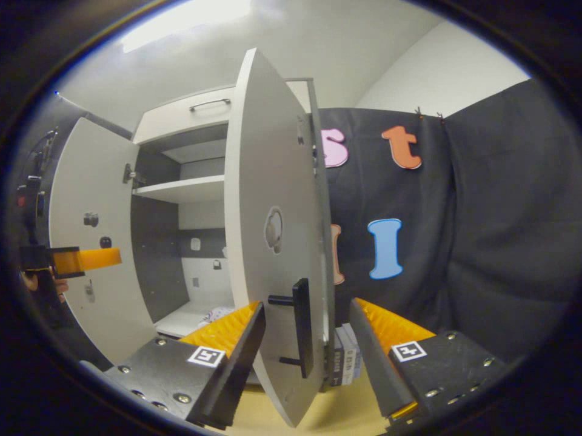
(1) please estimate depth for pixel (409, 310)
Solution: Pixel (409, 310) lies at roughly 76.3cm from the camera.
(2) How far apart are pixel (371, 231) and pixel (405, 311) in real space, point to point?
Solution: The vector from pixel (371, 231) to pixel (405, 311) has a length of 52.2cm.
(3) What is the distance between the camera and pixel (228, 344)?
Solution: From where the picture was taken, pixel (228, 344) is about 8.2cm away.
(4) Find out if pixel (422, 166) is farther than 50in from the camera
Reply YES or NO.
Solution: NO.
